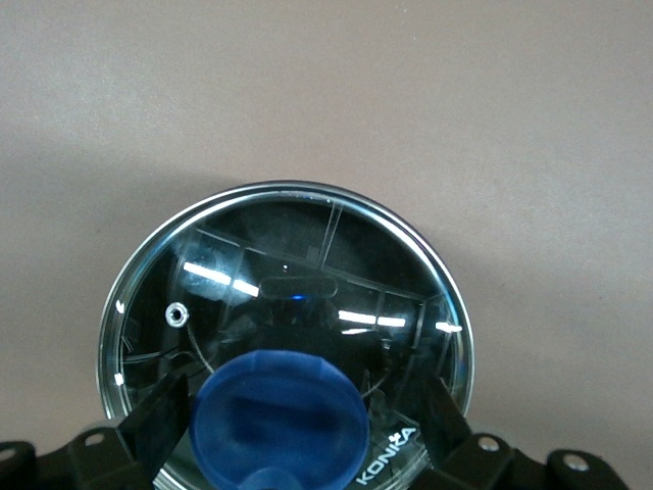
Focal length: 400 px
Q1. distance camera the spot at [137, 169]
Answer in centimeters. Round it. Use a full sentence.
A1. The spot at [137, 169] has a depth from the camera of 25 cm.

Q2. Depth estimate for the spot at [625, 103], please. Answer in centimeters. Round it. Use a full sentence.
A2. Relative to the camera, the spot at [625, 103] sits at a depth of 24 cm.

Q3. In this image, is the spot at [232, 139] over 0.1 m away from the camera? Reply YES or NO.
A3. YES

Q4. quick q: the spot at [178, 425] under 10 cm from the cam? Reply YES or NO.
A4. NO

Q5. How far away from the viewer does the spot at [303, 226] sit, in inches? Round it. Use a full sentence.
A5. Measured from the camera, the spot at [303, 226] is 7 in away.

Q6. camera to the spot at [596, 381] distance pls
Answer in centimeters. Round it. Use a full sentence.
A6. Looking through the camera, the spot at [596, 381] is about 27 cm away.

